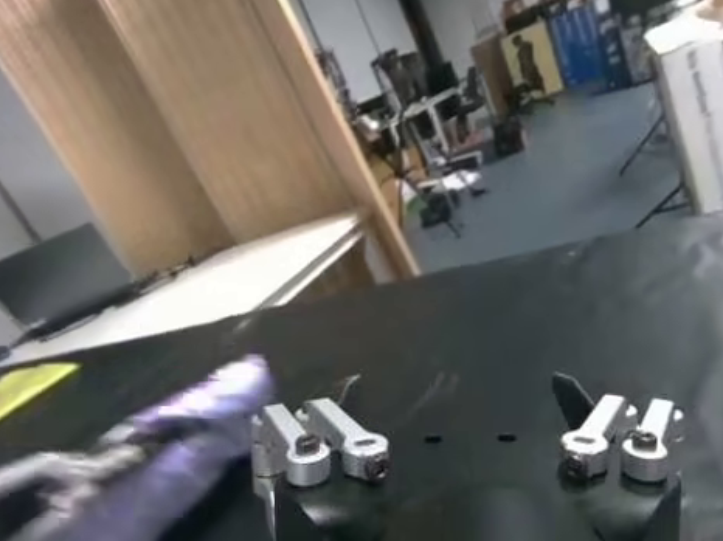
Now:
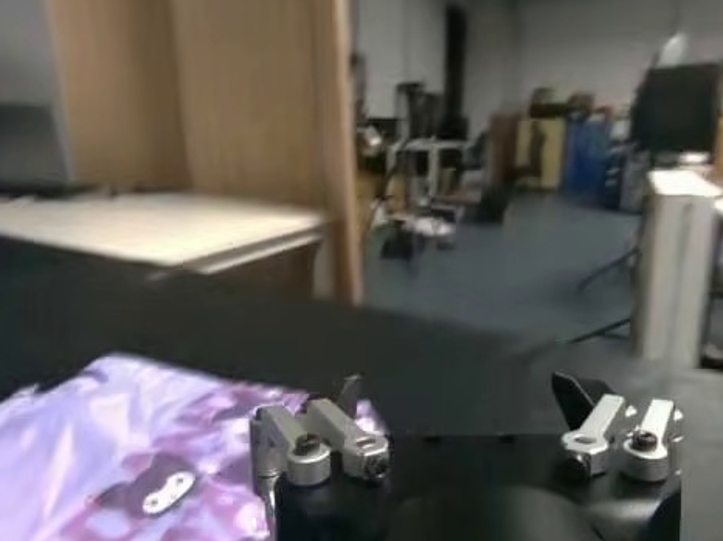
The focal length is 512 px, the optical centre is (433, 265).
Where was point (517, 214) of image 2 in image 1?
[534, 132]
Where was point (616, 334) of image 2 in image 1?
[674, 203]
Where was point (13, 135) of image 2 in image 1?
[78, 259]
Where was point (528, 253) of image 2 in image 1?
[558, 164]
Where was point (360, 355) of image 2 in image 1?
[424, 318]
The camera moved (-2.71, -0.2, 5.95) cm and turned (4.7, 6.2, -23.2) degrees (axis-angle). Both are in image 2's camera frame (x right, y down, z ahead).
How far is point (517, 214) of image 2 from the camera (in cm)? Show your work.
In image 1: (534, 132)
Lens distortion: small
Corrected for the turn = (534, 132) rotated by (-4.7, -6.2, 23.2) degrees = (512, 215)
Parallax in x = 512 − 517 = -5 px, too small to triangulate
Depth ≈ 420.8 cm
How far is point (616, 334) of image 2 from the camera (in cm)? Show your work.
In image 1: (674, 203)
Lens distortion: small
Corrected for the turn = (674, 203) rotated by (-4.7, -6.2, 23.2) degrees = (607, 331)
Parallax in x = 607 − 616 = -9 px, too small to triangulate
Depth ≈ 218.8 cm
